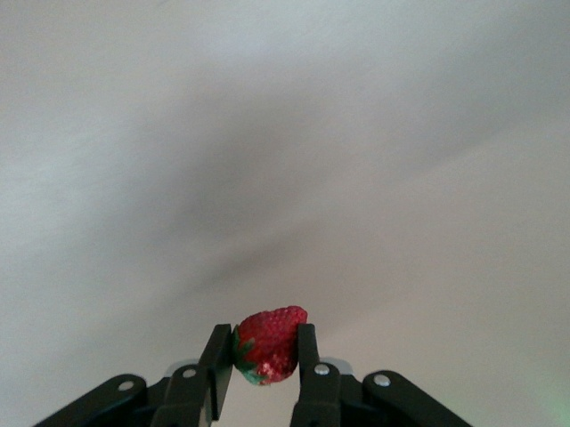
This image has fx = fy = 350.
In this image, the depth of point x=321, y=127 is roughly 10.7 inches.
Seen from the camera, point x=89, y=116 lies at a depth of 10.4 inches.
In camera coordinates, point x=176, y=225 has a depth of 12.1 inches.
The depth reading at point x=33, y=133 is 10.6 inches.
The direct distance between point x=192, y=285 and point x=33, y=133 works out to 7.2 inches.
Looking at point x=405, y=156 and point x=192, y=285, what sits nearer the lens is point x=405, y=156.
